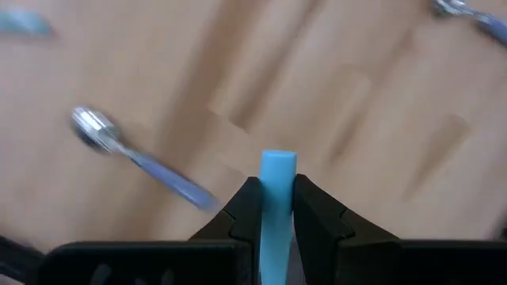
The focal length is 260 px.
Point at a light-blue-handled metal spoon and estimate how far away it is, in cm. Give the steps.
Location: (97, 131)
Edges: (72, 113), (207, 210)
Apparent span = √((207 - 72)² + (210 - 113)²) = 166 px
True span ≈ 16.3 cm
Depth = focal length · true span / apparent span = 260 · 16.3 / 166 = 25.5 cm
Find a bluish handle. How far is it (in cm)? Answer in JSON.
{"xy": [198, 196], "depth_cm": 26.4}
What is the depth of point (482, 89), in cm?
27.5
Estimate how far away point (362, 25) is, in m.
0.26
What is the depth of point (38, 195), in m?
0.26
